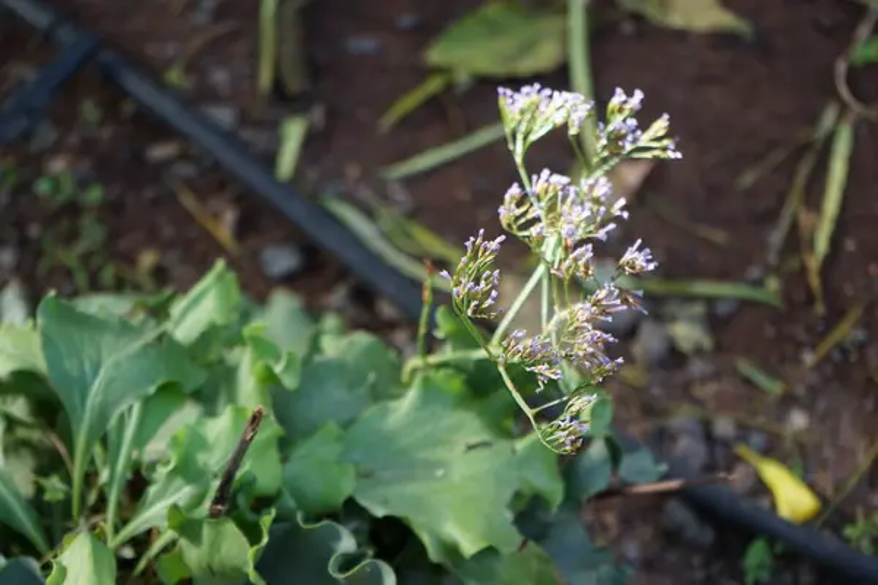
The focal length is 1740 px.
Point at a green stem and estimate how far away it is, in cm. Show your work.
Location: (122, 465)
Endpoints: (107, 541), (135, 402)
Apparent size = √((135 - 107)² + (541 - 402)²) = 142 px
Real size ≈ 6.1 cm
Distance from the camera = focal length · real size / apparent size = 1740 · 6.1 / 142 = 74.7 cm
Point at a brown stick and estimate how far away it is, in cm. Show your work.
Location: (234, 464)
Endpoints: (212, 516), (261, 407)
Apparent size = √((261 - 212)² + (516 - 407)²) = 120 px
Real size ≈ 4.8 cm
Distance from the camera = focal length · real size / apparent size = 1740 · 4.8 / 120 = 69.6 cm
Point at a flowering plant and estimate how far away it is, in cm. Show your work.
Location: (559, 258)
Endpoints: (539, 436), (577, 94)
Apparent size = √((577 - 539)² + (436 - 94)²) = 344 px
Real size ≈ 12.8 cm
Distance from the camera = focal length · real size / apparent size = 1740 · 12.8 / 344 = 64.7 cm
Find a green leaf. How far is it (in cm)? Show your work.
Location: (104, 370)
Endpoints: (78, 514), (104, 318)
Apparent size = √((104 - 78)² + (514 - 318)²) = 198 px
Real size ≈ 8.7 cm
Distance from the camera = focal length · real size / apparent size = 1740 · 8.7 / 198 = 76.5 cm
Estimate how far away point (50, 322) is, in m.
0.764
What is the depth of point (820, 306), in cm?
112.0
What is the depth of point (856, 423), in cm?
107.2
